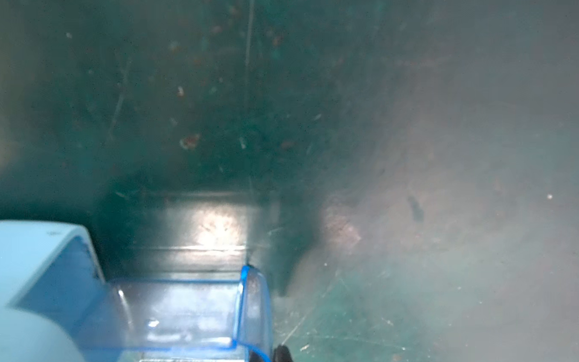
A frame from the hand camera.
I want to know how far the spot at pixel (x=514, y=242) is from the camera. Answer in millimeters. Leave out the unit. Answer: 106
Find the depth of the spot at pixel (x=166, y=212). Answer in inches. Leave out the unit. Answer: 3.4
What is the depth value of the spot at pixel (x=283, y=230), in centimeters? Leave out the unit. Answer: 9.5
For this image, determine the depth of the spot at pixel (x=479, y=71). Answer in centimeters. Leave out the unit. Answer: 7.9
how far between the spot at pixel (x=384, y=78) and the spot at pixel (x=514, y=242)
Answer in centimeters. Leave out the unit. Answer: 7.4
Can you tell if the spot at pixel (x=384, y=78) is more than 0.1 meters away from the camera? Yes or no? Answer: no
